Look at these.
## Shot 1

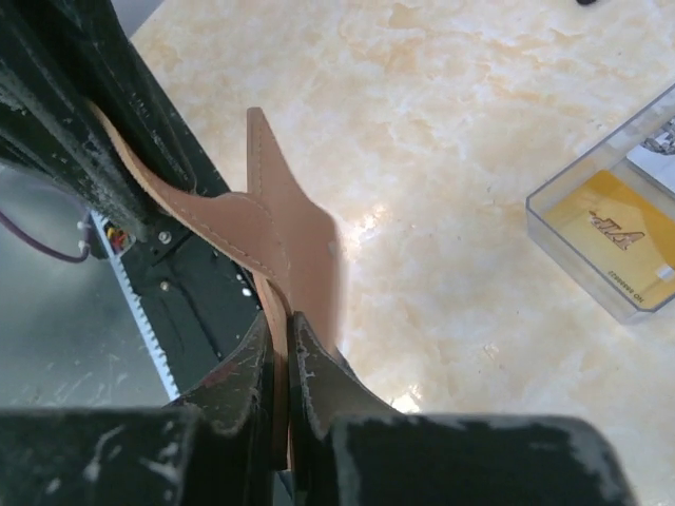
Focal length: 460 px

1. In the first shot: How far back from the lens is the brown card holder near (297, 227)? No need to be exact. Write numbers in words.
one hundred fifty-eight millimetres
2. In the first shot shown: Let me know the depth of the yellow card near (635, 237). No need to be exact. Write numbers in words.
three hundred seven millimetres
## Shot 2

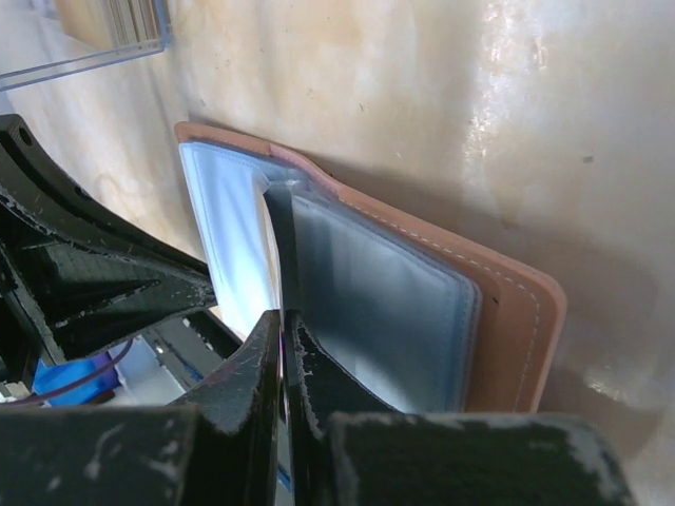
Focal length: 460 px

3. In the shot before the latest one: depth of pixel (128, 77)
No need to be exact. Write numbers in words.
eighty-eight millimetres
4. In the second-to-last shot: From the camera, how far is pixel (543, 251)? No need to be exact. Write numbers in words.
three hundred fifty millimetres
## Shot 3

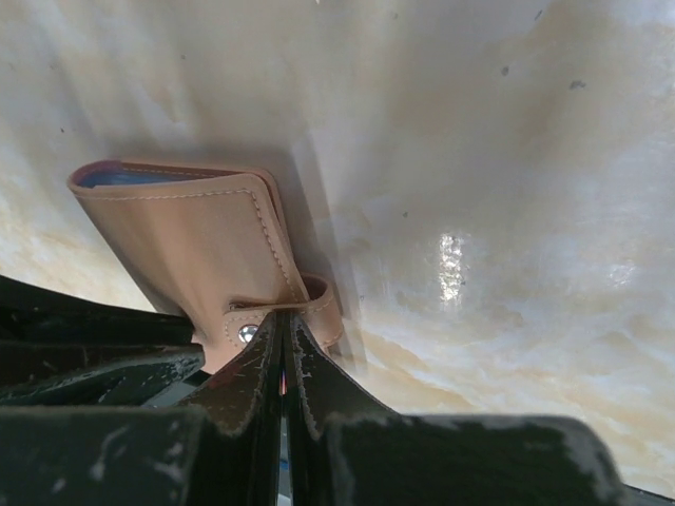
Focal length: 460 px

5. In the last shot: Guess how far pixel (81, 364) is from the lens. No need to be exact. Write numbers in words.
one hundred thirty millimetres
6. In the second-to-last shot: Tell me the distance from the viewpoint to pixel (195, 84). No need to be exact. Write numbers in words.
one hundred seventy millimetres
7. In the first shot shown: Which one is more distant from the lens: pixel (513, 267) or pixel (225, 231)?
pixel (513, 267)
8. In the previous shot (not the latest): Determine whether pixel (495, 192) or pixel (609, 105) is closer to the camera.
pixel (609, 105)
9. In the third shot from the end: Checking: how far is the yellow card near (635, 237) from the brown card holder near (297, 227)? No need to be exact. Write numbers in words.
two hundred fifty-two millimetres
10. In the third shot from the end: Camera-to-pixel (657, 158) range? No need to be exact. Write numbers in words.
three hundred twenty-five millimetres
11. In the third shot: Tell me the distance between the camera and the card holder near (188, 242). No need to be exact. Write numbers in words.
one hundred forty-one millimetres
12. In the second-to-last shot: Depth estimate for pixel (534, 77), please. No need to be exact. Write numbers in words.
eighty-one millimetres
